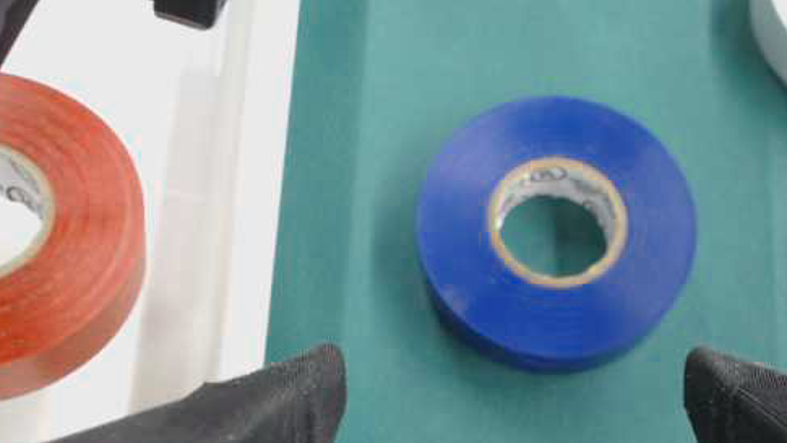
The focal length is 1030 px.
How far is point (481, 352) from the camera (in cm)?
27.3
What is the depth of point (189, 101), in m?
0.290
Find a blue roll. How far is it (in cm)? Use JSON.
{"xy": [563, 148], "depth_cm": 27.7}
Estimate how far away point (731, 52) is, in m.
0.309
